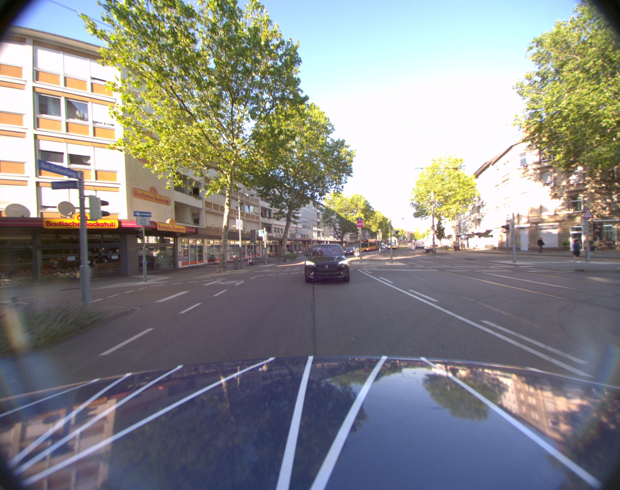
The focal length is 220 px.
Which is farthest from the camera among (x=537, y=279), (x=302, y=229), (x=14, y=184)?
(x=302, y=229)

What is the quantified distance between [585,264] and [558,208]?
2013cm

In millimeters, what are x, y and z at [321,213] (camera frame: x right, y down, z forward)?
(3102, -10568, 67553)

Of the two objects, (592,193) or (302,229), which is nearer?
(592,193)

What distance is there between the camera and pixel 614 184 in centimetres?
2543

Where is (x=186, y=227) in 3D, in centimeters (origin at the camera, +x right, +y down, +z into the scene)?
(-998, -156, 1750)

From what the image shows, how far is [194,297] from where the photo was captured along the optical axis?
25.5 ft

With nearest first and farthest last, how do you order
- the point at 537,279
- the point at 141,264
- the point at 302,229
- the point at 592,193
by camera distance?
the point at 537,279
the point at 141,264
the point at 592,193
the point at 302,229

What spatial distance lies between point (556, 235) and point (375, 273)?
31.5m

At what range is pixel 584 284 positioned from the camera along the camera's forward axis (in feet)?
26.8

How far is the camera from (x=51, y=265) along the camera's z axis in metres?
14.8

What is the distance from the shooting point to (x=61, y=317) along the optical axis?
164 inches

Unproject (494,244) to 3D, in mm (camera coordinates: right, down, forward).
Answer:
(32043, -456, 38005)

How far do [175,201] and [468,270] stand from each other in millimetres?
23183

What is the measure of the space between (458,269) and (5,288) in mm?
25761

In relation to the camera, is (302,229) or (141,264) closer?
(141,264)

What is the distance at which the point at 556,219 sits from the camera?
2736cm

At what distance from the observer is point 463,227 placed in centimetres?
5796

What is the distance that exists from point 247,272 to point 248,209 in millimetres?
21386

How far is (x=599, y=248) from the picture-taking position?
2557 cm

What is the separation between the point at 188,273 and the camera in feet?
53.8

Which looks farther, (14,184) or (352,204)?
(352,204)

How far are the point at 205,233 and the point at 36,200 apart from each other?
9672 millimetres
